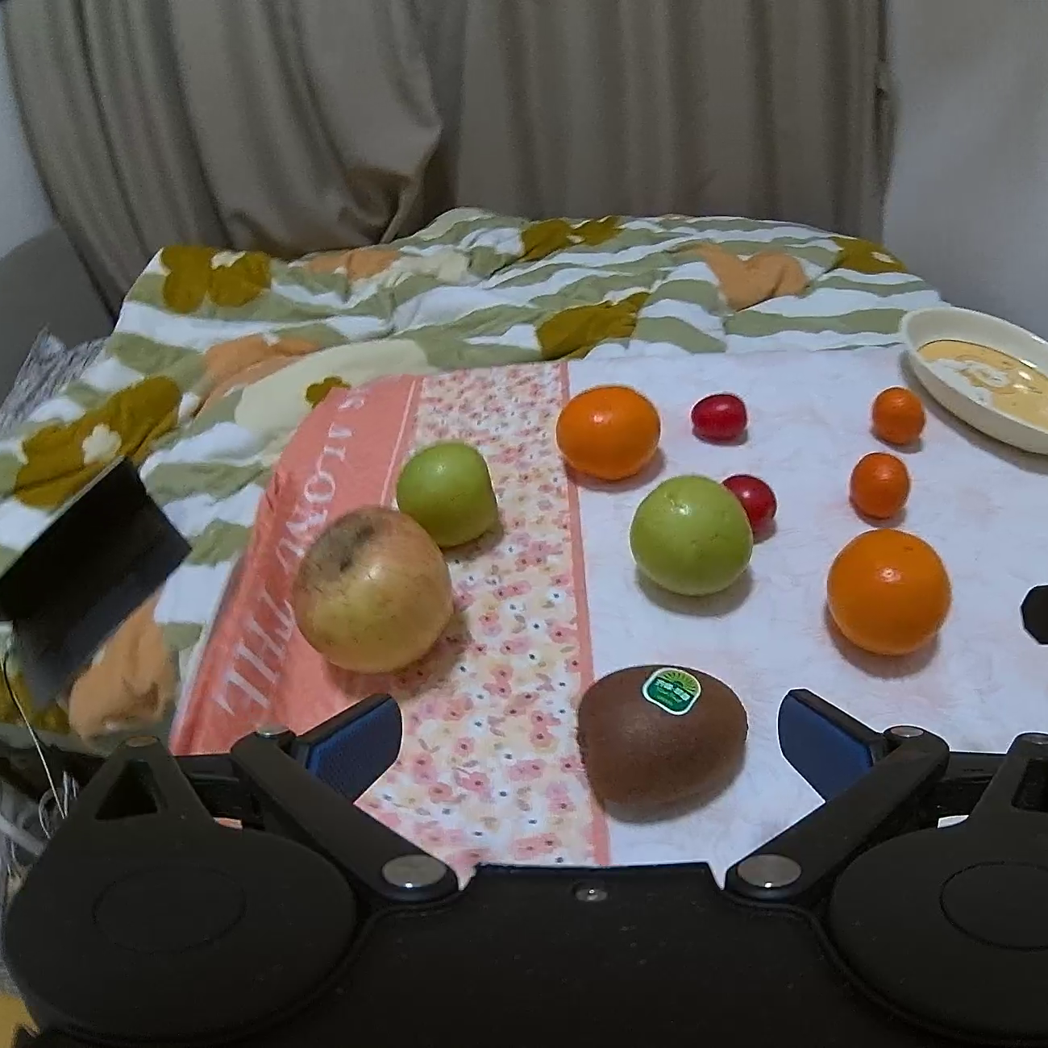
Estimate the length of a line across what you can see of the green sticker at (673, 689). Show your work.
True size ~ 1.8 cm
Edges: (650, 675), (694, 702)
Apparent size = sqrt((694 - 650)**2 + (702 - 675)**2) = 52 px
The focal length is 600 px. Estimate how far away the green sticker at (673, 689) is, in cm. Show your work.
Depth = focal length * true size / apparent size = 600 * 1.8 / 52 = 20.8 cm
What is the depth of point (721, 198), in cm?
134.0
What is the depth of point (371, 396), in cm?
41.0
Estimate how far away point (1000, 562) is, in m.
0.284
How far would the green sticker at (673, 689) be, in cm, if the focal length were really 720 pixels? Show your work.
Depth = focal length * true size / apparent size = 720 * 1.8 / 52 = 24.9 cm
